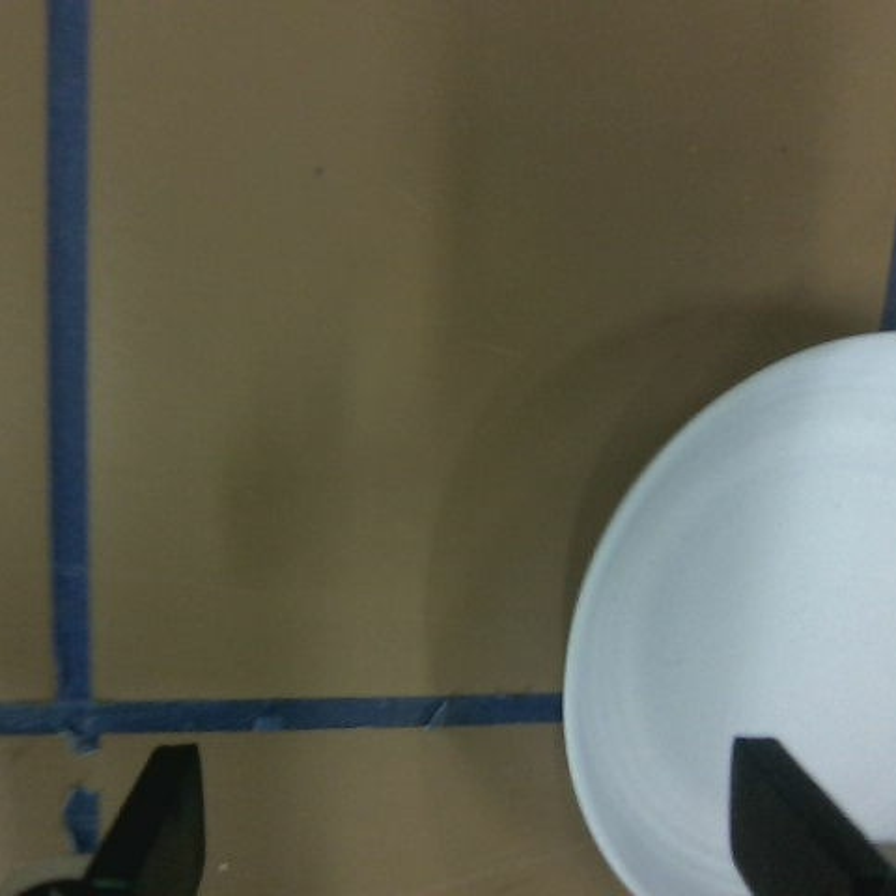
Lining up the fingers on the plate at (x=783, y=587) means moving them 11.0 cm to the right and 0.2 cm up.
